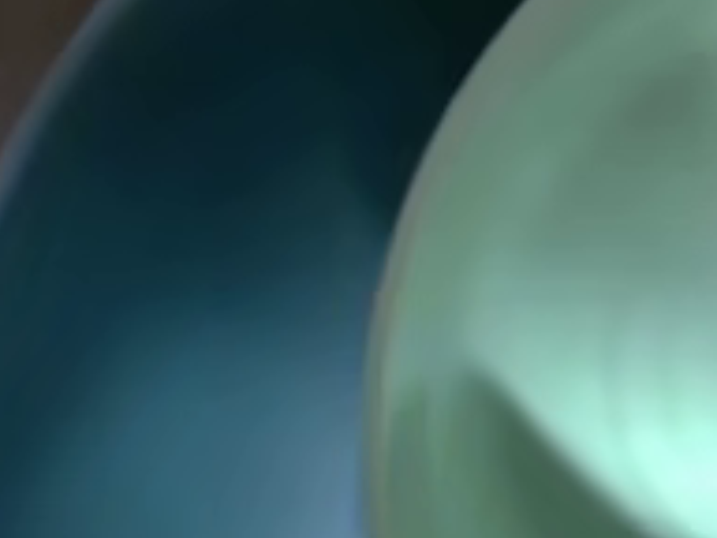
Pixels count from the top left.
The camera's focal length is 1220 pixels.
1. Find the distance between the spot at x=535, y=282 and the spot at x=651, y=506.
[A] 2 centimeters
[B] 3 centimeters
B
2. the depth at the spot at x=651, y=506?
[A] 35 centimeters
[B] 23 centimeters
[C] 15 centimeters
C
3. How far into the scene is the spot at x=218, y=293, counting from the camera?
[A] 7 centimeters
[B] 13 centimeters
B
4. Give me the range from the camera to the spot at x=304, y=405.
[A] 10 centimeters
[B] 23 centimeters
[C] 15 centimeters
C
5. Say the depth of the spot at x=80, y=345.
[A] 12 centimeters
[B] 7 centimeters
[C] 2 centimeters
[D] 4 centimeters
A
